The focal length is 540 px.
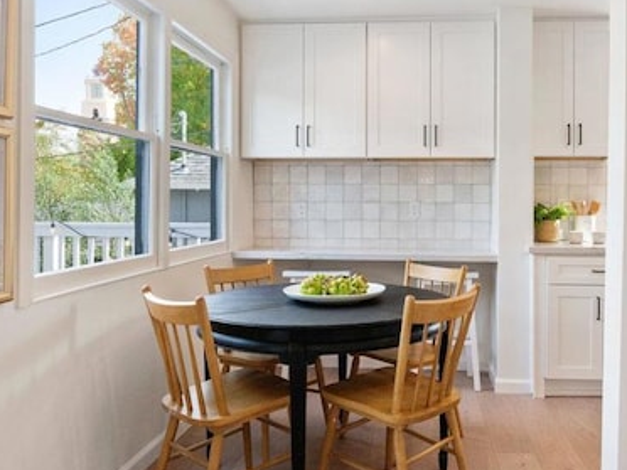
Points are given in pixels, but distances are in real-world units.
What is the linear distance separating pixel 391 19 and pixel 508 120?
108 cm

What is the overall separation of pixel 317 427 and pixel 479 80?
95.7 inches

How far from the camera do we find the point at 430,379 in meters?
2.11

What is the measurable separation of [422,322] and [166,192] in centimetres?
160

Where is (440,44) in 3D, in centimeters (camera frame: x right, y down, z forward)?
(88, -131, 357)

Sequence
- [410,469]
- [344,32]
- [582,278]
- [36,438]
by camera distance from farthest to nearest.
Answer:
[344,32]
[582,278]
[410,469]
[36,438]

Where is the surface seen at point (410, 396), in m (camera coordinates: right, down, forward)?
(0.37, 0.61, 2.01)

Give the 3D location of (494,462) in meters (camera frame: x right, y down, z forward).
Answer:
(0.86, 1.08, 2.47)

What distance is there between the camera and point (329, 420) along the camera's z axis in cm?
217

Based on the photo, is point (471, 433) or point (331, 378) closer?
point (471, 433)

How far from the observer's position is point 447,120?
141 inches

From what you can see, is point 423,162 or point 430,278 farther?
point 423,162

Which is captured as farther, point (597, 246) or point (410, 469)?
point (597, 246)

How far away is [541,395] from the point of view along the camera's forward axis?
3.26 m

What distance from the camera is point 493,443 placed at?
2.66m

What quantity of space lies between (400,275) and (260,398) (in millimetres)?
2057

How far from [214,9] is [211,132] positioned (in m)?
0.77

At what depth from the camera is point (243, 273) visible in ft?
10.3

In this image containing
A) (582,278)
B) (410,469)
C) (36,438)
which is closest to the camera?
(36,438)

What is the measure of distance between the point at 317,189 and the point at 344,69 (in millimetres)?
910

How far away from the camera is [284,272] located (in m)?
3.77

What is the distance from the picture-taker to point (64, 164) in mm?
2232

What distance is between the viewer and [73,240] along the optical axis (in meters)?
2.29
